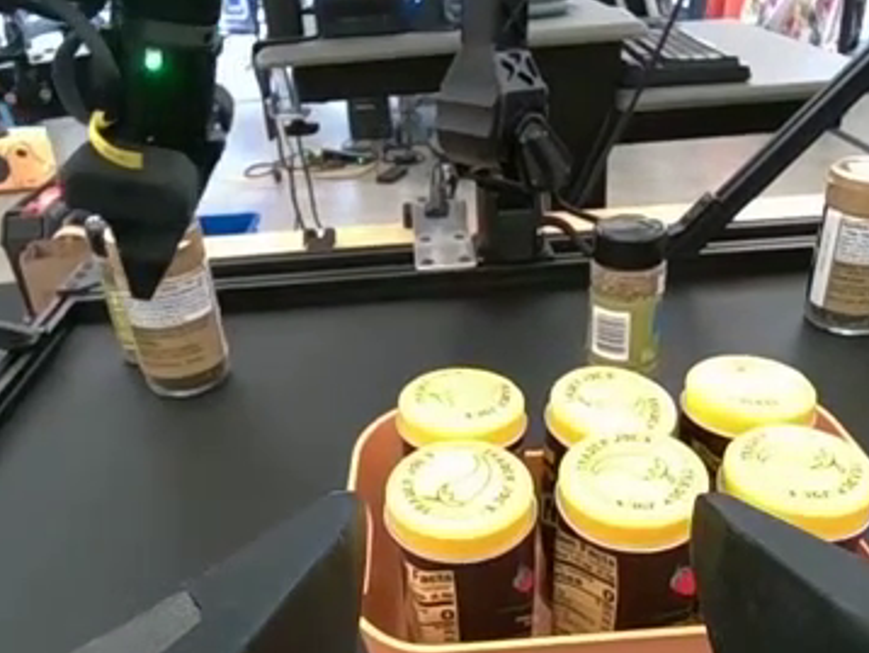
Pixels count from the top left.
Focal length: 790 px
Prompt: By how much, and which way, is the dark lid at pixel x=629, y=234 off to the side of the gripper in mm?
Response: Right by 89 millimeters.

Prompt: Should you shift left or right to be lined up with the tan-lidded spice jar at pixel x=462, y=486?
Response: Left.

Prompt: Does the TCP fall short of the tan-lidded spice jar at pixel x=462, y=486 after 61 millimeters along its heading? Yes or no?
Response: Yes.

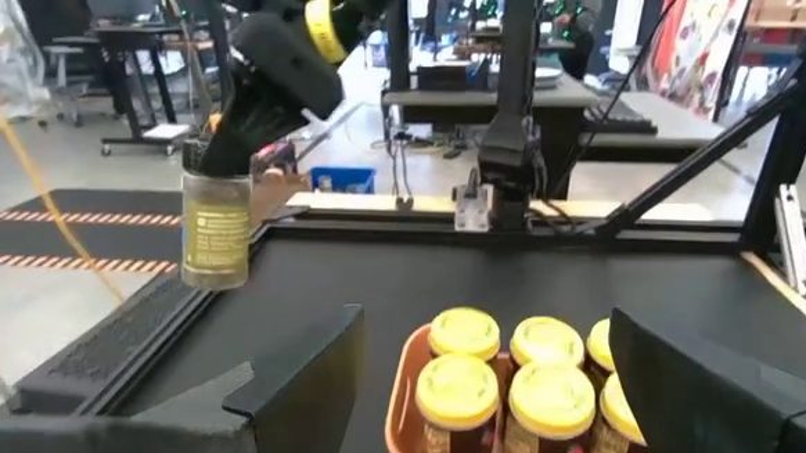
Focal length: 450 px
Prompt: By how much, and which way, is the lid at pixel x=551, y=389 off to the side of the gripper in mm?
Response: Right by 52 millimeters.

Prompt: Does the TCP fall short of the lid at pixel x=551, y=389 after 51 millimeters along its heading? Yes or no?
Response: Yes.

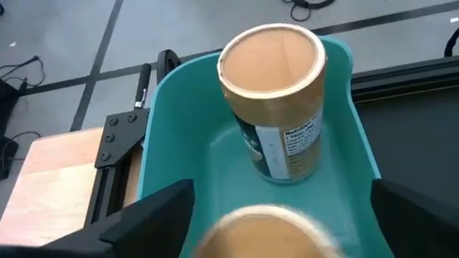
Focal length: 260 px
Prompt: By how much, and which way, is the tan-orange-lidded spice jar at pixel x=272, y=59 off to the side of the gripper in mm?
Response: Left by 2 millimeters.

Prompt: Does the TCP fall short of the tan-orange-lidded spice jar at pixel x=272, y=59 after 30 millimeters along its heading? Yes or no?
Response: Yes.

